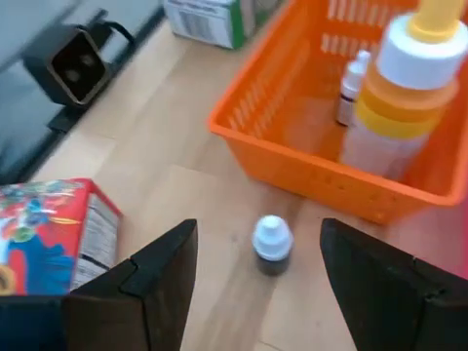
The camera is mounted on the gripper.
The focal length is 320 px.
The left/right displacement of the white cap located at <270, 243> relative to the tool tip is 0.8 cm right.
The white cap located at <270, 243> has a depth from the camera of 13.6 cm.
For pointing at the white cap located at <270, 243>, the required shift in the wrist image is down.
